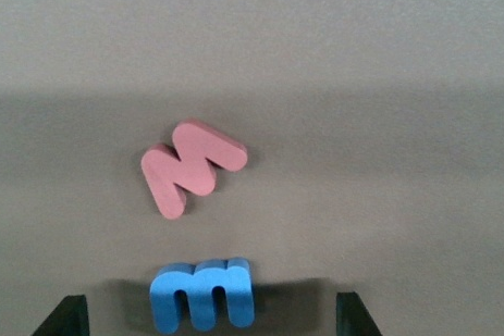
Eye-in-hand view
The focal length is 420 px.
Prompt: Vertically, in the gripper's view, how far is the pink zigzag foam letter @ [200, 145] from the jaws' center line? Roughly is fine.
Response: Jog 6 centimeters up.

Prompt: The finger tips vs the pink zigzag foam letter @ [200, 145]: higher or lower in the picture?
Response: In the picture, the finger tips appear lower than the pink zigzag foam letter @ [200, 145].

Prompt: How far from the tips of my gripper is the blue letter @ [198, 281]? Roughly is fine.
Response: Close to 2 centimeters.

